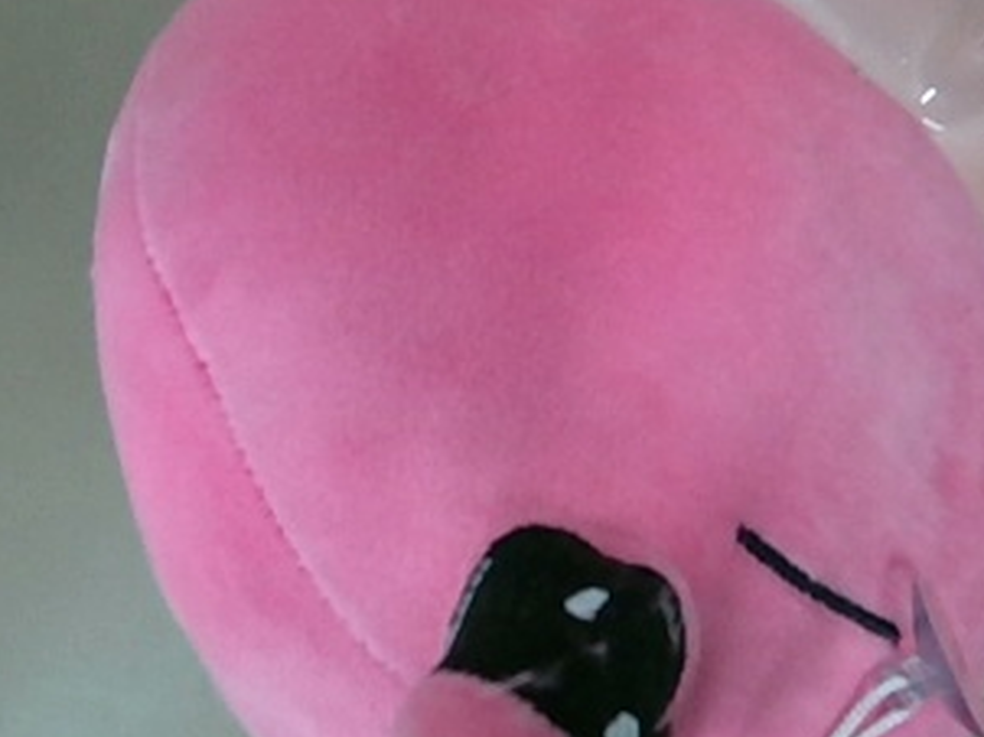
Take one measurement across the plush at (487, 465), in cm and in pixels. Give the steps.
Real span ≈ 14.9 cm
Endpoints: (181, 619), (980, 219)
Span in the image = √((980 - 181)² + (619 - 219)²) = 894 px
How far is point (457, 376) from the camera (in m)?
0.176
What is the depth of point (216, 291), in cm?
18.8
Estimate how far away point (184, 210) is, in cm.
19.5
